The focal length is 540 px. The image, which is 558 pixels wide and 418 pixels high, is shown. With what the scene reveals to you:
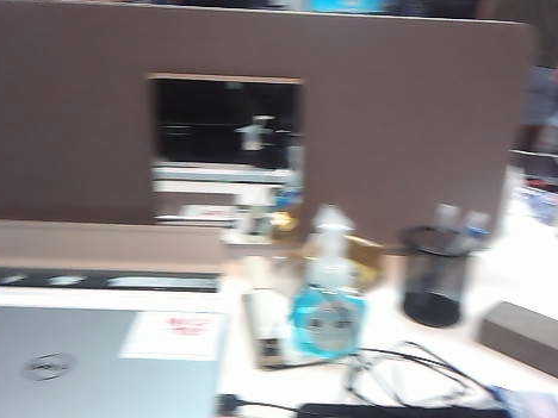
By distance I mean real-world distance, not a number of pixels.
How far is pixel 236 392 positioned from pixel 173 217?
0.349 m

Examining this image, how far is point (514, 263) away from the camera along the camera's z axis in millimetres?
841

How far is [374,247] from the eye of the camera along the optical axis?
72.8 centimetres

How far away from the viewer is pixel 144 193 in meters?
0.780

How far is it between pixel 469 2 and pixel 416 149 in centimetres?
260.3

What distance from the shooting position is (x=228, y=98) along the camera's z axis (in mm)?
728

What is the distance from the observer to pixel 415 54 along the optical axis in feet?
2.364

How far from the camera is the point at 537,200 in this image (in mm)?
1101

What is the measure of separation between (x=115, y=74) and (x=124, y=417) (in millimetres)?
450

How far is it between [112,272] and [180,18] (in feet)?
1.150

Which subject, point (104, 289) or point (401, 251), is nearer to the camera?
point (104, 289)

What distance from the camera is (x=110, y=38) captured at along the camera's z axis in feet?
2.305

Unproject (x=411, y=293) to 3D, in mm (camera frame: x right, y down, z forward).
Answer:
(164, 104, 663)

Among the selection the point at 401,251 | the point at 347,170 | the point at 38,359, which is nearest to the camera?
the point at 38,359

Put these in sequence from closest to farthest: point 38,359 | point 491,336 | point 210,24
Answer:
point 38,359 < point 491,336 < point 210,24

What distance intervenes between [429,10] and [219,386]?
3.095 meters

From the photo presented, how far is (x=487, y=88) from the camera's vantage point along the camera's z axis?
74.4cm

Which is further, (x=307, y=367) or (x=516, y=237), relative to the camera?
(x=516, y=237)

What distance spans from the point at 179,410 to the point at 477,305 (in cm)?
43.0

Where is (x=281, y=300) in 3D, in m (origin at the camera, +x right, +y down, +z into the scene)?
(0.003, 0.104, 0.609)

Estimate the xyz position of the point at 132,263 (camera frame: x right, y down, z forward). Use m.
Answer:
(-0.209, 0.079, 0.774)

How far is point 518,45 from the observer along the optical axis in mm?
726

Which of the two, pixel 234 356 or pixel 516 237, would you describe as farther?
pixel 516 237
